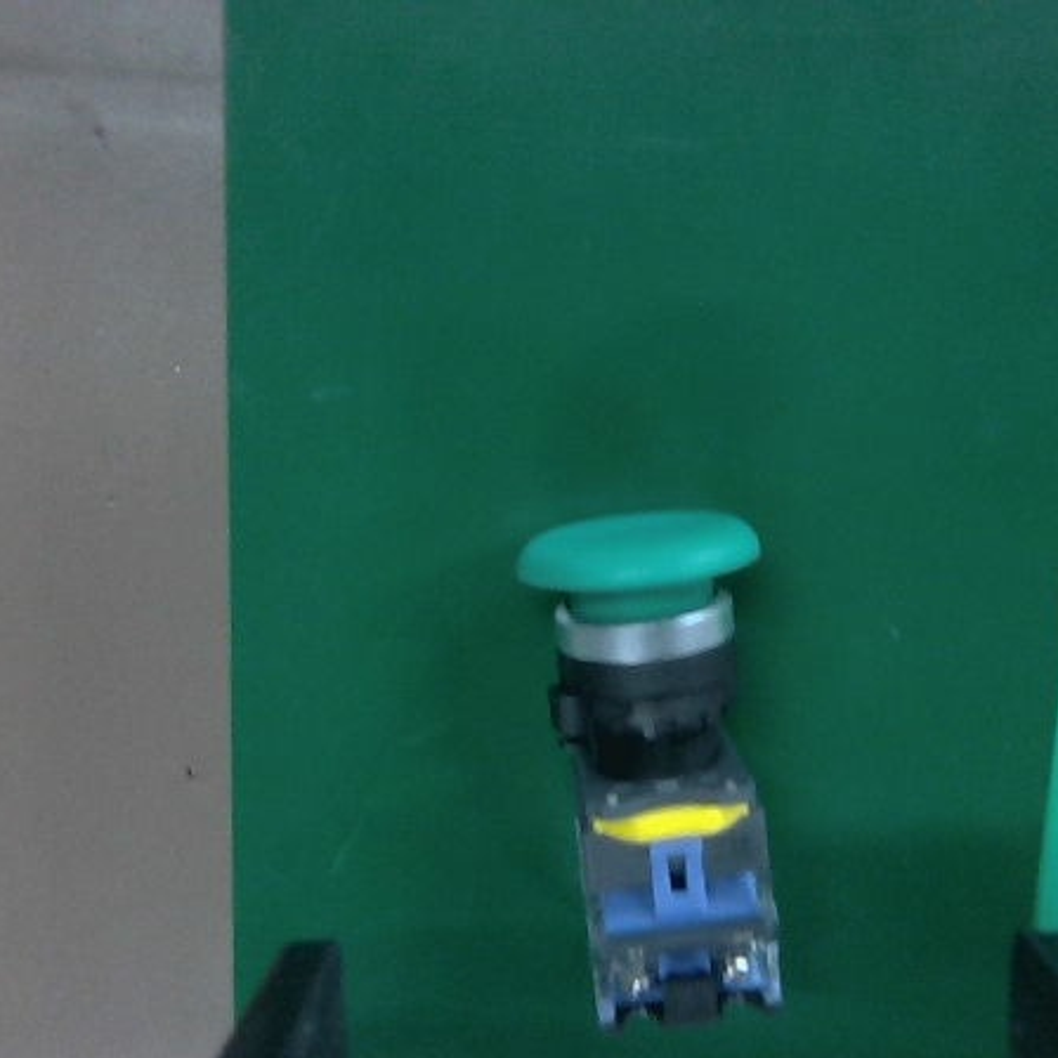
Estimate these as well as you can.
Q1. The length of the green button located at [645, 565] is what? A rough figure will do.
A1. I'd guess 4cm.

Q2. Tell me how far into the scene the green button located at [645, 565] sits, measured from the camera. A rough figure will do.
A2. Looks like 17cm.

